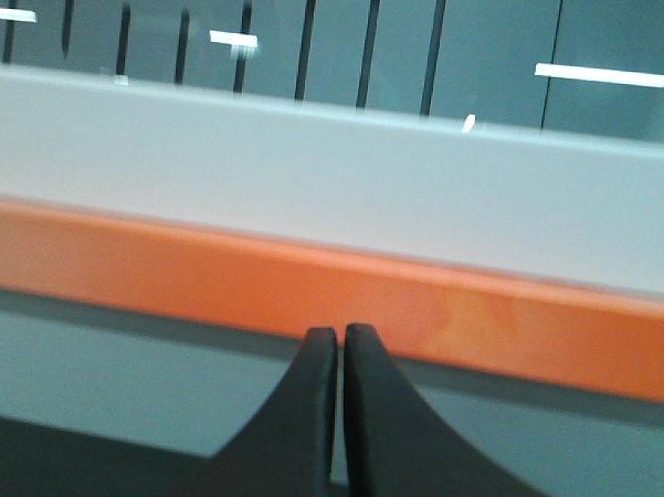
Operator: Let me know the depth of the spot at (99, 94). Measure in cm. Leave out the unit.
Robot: 20.2
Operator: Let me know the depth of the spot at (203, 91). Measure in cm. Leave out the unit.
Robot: 30.7
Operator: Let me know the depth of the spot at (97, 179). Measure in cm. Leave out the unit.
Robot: 20.6
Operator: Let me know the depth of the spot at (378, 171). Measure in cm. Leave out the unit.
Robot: 19.1
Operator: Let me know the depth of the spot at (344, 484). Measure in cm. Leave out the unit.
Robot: 15.4
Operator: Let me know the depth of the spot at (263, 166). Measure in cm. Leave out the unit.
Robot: 19.7
